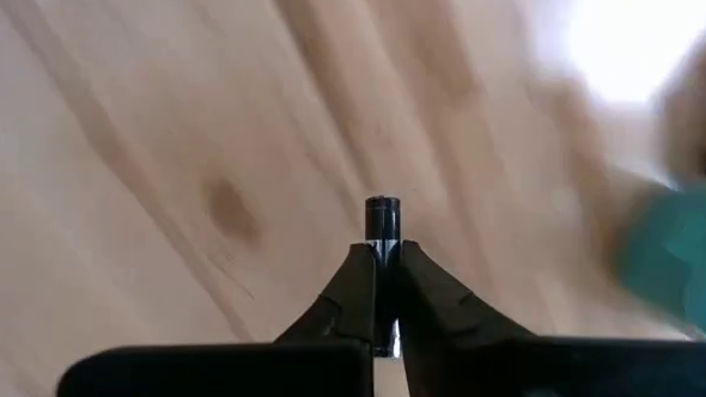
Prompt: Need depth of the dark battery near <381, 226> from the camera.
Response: 10.3 centimetres

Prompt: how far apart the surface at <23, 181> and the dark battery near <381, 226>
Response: 15.7 centimetres

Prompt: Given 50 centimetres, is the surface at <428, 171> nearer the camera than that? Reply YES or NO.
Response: YES

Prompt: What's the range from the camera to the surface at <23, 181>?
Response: 16.0 centimetres

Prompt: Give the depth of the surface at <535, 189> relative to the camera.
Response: 25.3 centimetres

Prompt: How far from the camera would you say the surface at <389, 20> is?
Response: 20.1 centimetres

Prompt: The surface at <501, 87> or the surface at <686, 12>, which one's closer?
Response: the surface at <501, 87>

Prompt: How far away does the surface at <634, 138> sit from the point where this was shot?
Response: 27.6 centimetres

